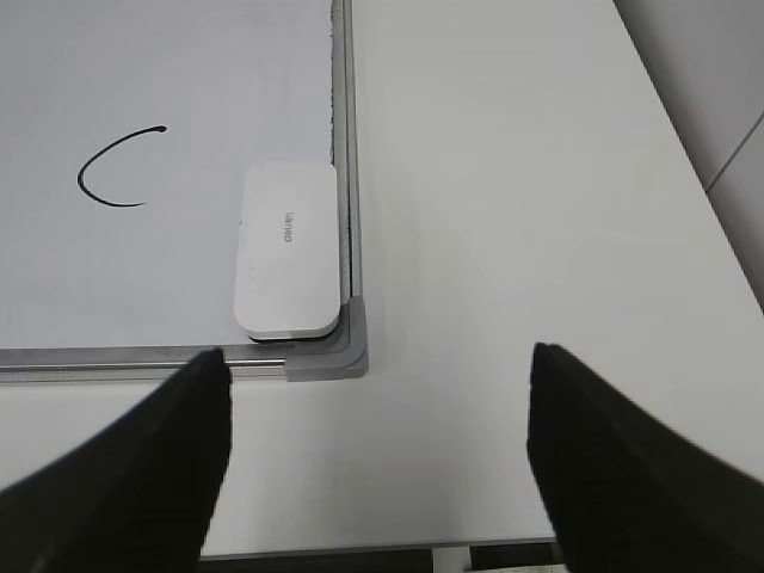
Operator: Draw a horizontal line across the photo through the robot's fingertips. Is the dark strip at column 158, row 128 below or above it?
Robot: The dark strip at column 158, row 128 appears above the robot's fingertips in the photo.
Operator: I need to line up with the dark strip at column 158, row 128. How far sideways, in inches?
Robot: Looks like 6.4 inches to the left.
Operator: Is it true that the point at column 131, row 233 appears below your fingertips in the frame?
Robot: No.
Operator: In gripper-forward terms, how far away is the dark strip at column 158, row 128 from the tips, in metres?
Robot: 0.360 metres forward.
